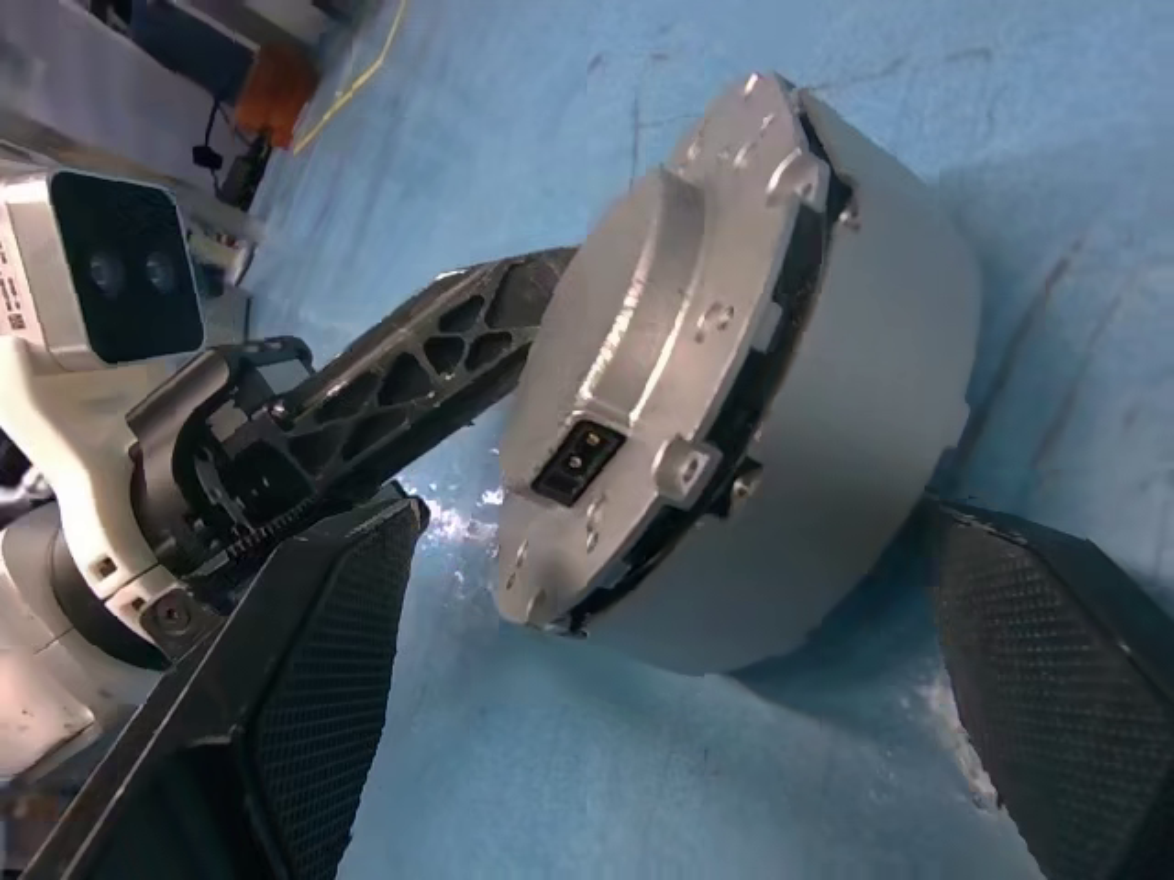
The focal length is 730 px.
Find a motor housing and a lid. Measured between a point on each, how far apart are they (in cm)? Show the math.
Motor housing: at (863, 349), depth: about 7.8 cm
Lid: at (631, 385), depth: about 8.4 cm
Difference across the image: about 2.5 cm
Depth difference = 8.4 - 7.8 = 0.6 cm
Straight-line distance = sqrt(difference across the image^2 + depth difference^2) = sqrt(2.5^2 + 0.6^2) = 2.6 cm
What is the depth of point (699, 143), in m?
0.102
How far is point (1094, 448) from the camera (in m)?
0.095
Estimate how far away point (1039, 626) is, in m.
0.073
